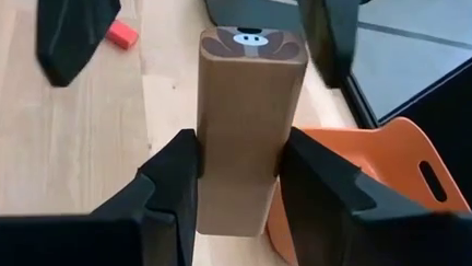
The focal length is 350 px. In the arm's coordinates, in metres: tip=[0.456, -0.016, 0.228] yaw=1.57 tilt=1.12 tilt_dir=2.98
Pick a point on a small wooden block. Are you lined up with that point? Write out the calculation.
Small wooden block: pixel (255, 59)
Going straight down, the gripper lands at: (236, 142)
Gap right in the picture ≈ -0.009 m, ignoring height (the point only appears right of the landing spot because of the viewpoint)
Gap up in the picture ≈ 0.000 m
Picture right, in the arm's axes = (cos(yaw), sin(yaw)) = (cos(1.57), sin(1.57)) = (0.001, 1.000)
Picture up, in the arm's axes = (-sin(yaw), cos(yaw)) = (-1.000, 0.001)
Move = gap right × picture right + gap up × picture up = -0.009 × (0.001, 1.000) + 0.000 × (-1.000, 0.001) = (0.000, -0.009) m
Goal = tip + move = (0.456, -0.016) + (0.000, -0.009) = (0.456, -0.025) m
Distance to move = √(0.000² + (-0.009)²) = 0.009 m
Lined up (within 0.02 m)? 0.009 < 0.02, so yes
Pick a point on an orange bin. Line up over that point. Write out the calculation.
Orange bin: pixel (392, 152)
Going straight down, the gripper lands at: (236, 142)
Gap right in the picture ≈ 0.294 m
Gap up in the picture ≈ 0.159 m, ignoring height (the point only appears below the landing spot because of the viewpoint)
Picture right, in the arm's axes = (cos(yaw), sin(yaw)) = (cos(1.57), sin(1.57)) = (0.001, 1.000)
Picture up, in the arm's axes = (-sin(yaw), cos(yaw)) = (-1.000, 0.001)
Move = gap right × picture right + gap up × picture up = 0.294 × (0.001, 1.000) + 0.159 × (-1.000, 0.001) = (-0.159, 0.294) m
Goal = tip + move = (0.456, -0.016) + (-0.159, 0.294) = (0.297, 0.278) m
Distance to move = √((-0.159)² + 0.294²) = 0.334 m
Already lined up (within 0.02 m)? 0.334 ≥ 0.02, so no
